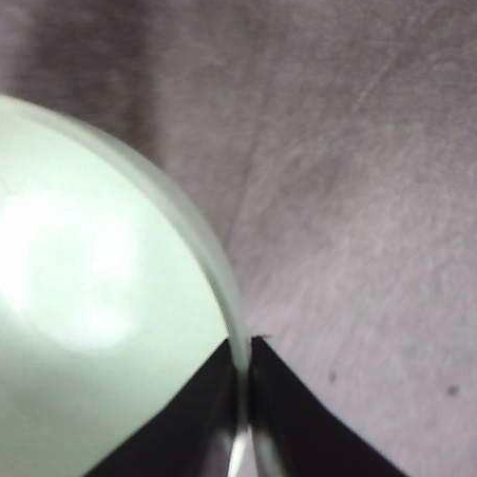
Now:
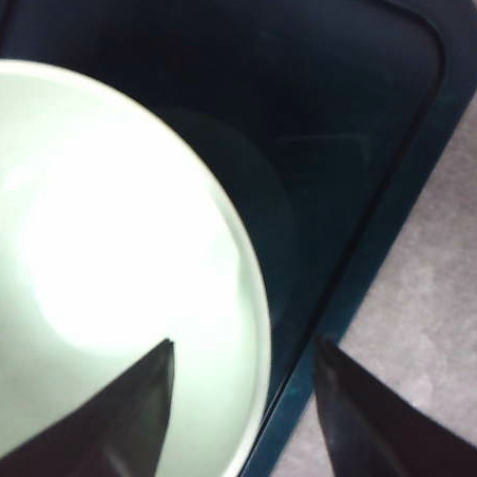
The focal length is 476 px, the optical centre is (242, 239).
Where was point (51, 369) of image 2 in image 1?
out of view
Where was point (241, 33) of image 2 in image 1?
out of view
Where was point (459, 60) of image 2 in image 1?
out of view
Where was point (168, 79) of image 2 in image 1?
out of view
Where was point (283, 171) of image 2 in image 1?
out of view
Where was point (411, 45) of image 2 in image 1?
out of view
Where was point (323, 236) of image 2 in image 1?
out of view
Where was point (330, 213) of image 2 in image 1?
out of view
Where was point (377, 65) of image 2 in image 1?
out of view
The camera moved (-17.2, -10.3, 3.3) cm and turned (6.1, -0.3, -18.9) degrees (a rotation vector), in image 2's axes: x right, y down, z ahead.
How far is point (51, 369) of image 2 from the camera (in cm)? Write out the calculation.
Same point in image 1: out of view, so can't triangulate
Estimated depth ≈ 17.8 cm
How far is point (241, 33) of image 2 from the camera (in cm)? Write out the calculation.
Same point in image 1: out of view, so can't triangulate
Estimated depth ≈ 15.4 cm
